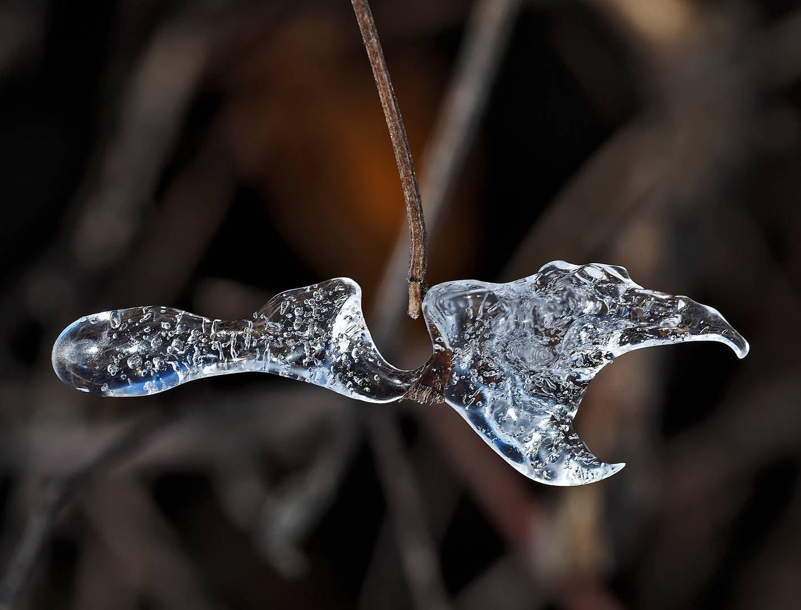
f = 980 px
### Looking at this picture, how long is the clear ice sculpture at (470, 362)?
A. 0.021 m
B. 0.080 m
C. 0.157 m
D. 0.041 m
B

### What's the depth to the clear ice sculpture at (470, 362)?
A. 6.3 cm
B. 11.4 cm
B

